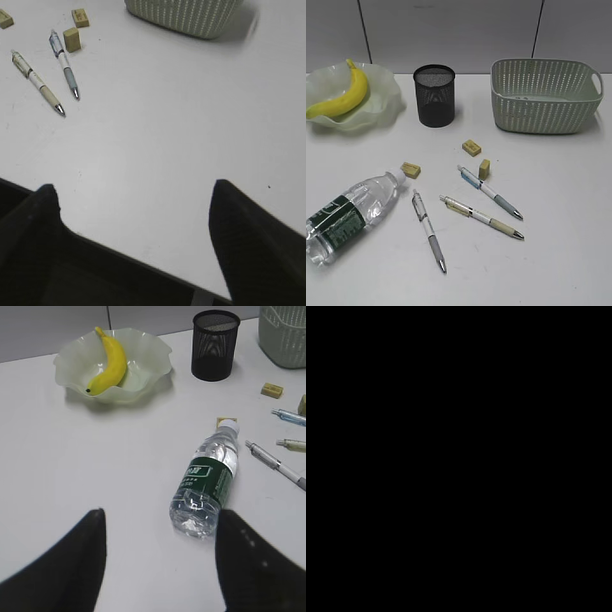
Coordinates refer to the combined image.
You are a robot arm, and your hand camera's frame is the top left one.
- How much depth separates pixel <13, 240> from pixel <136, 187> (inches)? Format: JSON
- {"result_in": 11.1}
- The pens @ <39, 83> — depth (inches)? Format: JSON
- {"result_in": 16.8}
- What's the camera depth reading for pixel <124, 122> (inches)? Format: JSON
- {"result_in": 16.2}
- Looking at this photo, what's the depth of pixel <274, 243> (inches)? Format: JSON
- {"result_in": 3.1}
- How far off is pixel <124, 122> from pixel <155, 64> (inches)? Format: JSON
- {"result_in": 4.8}
